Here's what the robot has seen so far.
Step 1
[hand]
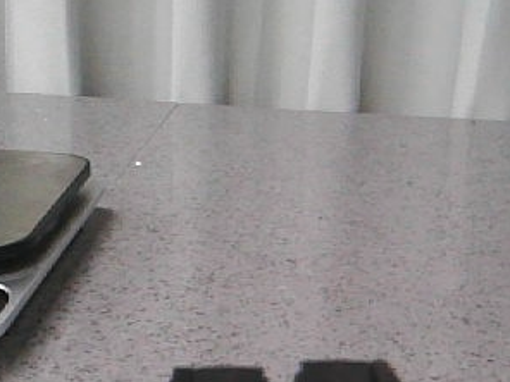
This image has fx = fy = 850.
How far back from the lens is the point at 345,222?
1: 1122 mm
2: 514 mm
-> 2
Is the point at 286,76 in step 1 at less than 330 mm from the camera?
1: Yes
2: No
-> 2
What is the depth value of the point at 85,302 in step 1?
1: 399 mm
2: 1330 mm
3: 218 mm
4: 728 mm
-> 1
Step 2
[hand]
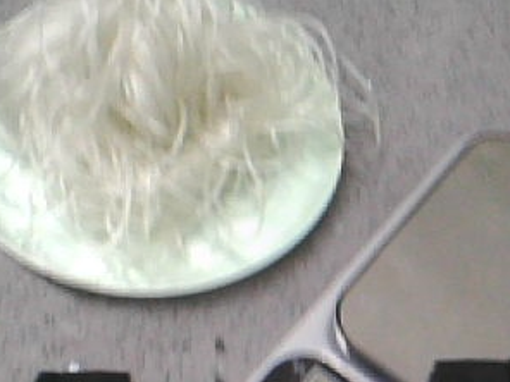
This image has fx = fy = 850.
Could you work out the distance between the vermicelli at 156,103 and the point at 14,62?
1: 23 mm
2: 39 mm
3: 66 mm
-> 3
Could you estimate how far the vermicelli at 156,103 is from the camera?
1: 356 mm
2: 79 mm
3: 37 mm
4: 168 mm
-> 1
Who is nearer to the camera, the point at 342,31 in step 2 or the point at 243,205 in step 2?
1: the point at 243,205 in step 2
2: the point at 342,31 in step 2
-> 1
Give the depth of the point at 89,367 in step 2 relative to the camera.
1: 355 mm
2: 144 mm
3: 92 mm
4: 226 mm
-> 1
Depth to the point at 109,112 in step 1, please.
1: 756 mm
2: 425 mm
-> 1
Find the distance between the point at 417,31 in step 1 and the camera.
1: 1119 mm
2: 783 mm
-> 2
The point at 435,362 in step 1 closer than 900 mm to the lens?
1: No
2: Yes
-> 2
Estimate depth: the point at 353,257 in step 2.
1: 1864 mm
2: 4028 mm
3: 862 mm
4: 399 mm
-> 4
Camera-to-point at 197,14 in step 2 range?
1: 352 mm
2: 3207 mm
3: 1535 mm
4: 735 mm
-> 1
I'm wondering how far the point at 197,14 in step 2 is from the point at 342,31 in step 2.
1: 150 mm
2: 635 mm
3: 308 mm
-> 1
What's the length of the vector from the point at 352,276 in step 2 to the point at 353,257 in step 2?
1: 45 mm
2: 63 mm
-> 1
